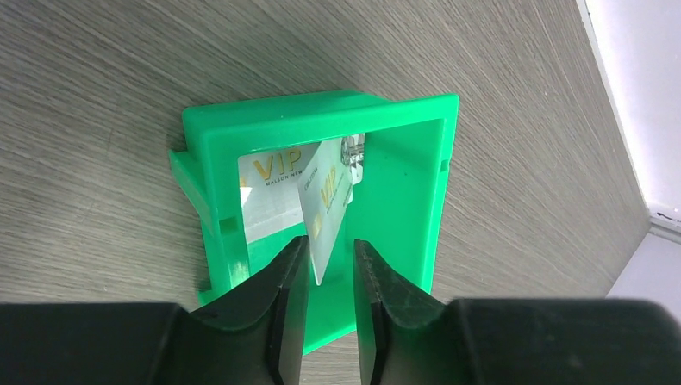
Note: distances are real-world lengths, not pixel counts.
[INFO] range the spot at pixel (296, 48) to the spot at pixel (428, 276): 151mm.
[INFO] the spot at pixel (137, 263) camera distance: 198mm.
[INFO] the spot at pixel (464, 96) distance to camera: 299mm.
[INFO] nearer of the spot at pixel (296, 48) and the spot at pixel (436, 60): The spot at pixel (296, 48).
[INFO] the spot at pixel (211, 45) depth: 179mm.
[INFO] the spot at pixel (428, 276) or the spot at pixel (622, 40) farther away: The spot at pixel (622, 40).
